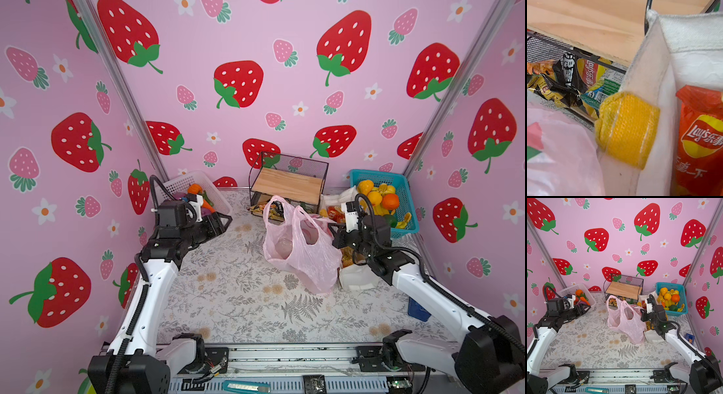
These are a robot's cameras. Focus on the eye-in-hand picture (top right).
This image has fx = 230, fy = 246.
[request] Depth estimate for point x=695, y=20, please.
[reply] 15.9 centimeters
[request] Depth estimate for point x=650, y=112, please.
[reply] 14.5 centimeters
[request] Depth estimate for point x=715, y=161, please.
[reply] 19.7 centimeters
[request] Depth estimate for point x=549, y=67, please.
[reply] 34.4 centimeters
[request] Depth estimate for point x=641, y=142, please.
[reply] 13.4 centimeters
[request] Depth estimate for point x=612, y=151, please.
[reply] 12.3 centimeters
[request] distance point x=695, y=20 and point x=549, y=67
[reply] 24.5 centimeters
[request] Depth estimate for point x=598, y=78, please.
[reply] 39.3 centimeters
